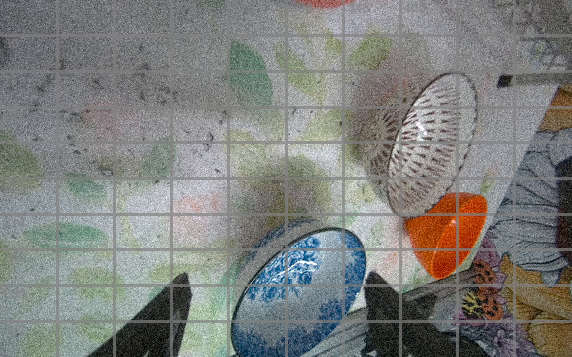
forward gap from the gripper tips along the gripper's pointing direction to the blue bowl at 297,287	2.9 inches
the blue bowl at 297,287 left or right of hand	right
